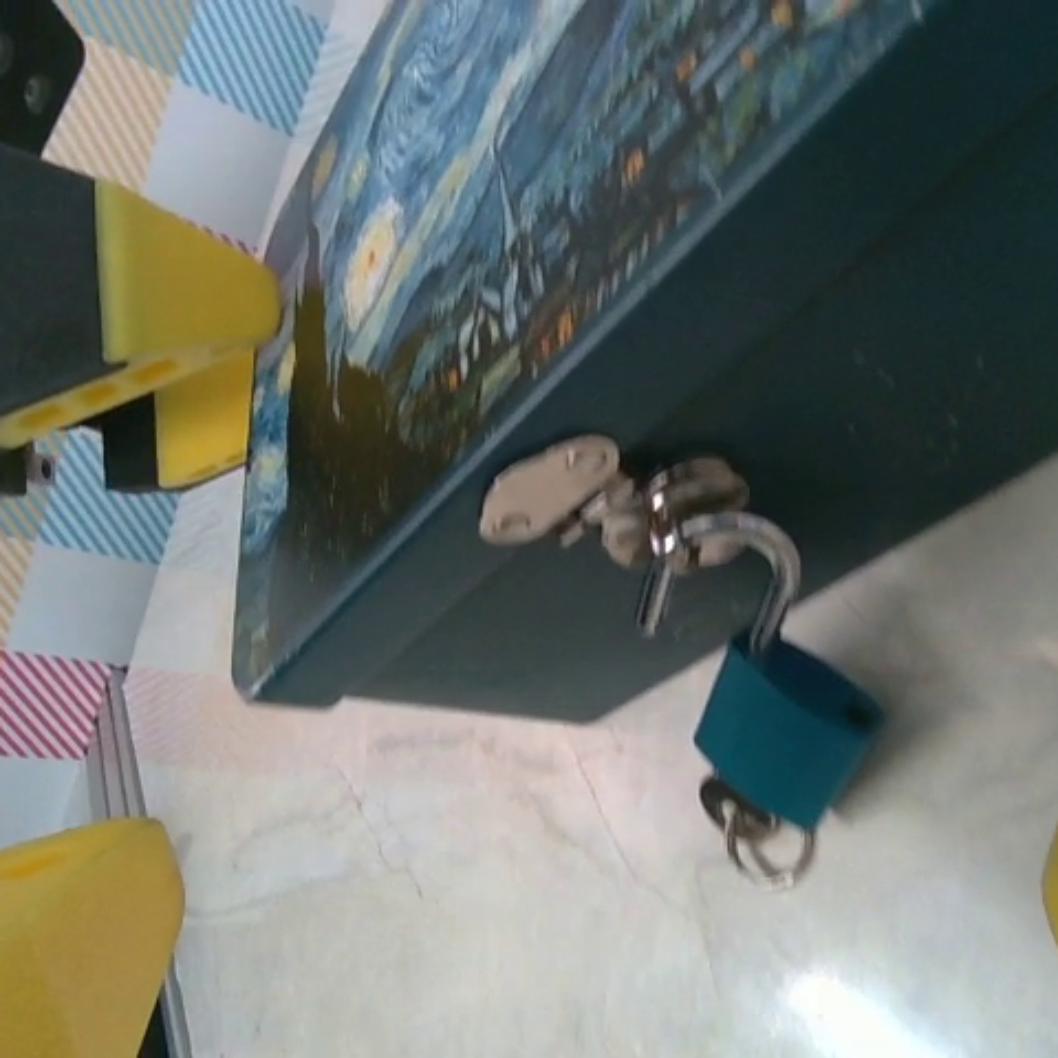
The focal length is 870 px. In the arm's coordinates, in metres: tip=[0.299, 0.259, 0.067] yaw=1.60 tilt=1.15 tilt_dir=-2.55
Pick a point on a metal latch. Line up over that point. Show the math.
Metal latch: at (560, 490)
Where the gripper would land: (907, 872)
Error right in the image ≈ 0.001 m
Error up in the image ≈ 0.042 m
Image right, in the arm's axes = (cos(yaw), sin(yaw)) = (cos(1.60), sin(1.60)) = (-0.029, 1.000)
Image up, in the arm's axes = (-sin(yaw), cos(yaw)) = (-1.000, -0.029)
Move = error right × image right + error up × image up = 0.001 × (-0.029, 1.000) + 0.042 × (-1.000, -0.029) = (-0.042, 0.000) m
Target = tip + move = (0.299, 0.259) + (-0.042, 0.000) = (0.257, 0.259) m
Length of the move = √((-0.042)² + 0.000²) = 0.042 m
Already lined up (within 0.02 m)? 0.042 ≥ 0.02, so no
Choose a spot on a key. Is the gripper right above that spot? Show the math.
Key: at (757, 834)
Where the gripper would land: (907, 872)
Error right in the image ≈ -0.028 m
Error up in the image ≈ 0.007 m
Image right, in the arm's axes = (cos(yaw), sin(yaw)) = (cos(1.60), sin(1.60)) = (-0.029, 1.000)
Image up, in the arm's axes = (-sin(yaw), cos(yaw)) = (-1.000, -0.029)
Move = error right × image right + error up × image up = -0.028 × (-0.029, 1.000) + 0.007 × (-1.000, -0.029) = (-0.006, -0.028) m
Target = tip + move = (0.299, 0.259) + (-0.006, -0.028) = (0.293, 0.231) m
Length of the move = √((-0.006)² + (-0.028)²) = 0.029 m
Lined up (within 0.02 m)? 0.029 ≥ 0.02, so no
